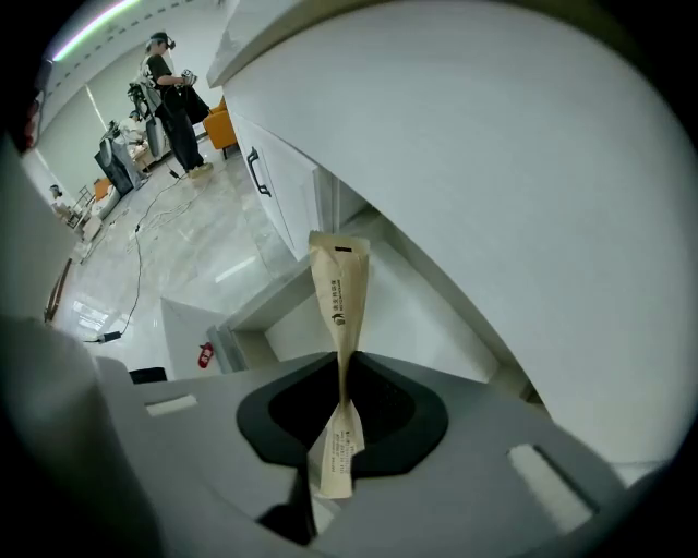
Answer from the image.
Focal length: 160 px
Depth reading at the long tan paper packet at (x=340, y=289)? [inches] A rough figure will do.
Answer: 4
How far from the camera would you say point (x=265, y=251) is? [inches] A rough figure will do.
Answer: 33
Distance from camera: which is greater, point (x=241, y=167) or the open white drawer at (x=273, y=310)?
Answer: point (x=241, y=167)
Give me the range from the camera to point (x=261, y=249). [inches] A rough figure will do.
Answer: 33
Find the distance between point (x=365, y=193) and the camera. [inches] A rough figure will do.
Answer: 4
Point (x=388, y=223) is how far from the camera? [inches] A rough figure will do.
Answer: 7
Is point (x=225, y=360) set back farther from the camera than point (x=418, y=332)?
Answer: no
